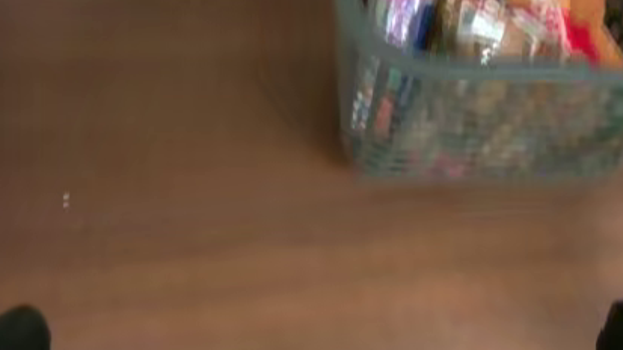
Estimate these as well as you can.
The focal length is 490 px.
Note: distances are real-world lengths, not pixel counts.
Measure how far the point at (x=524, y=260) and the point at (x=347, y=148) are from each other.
248 mm.
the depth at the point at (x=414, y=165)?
522 mm.
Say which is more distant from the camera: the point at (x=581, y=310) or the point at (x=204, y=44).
The point at (x=204, y=44).
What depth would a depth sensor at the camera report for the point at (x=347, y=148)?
588 mm.
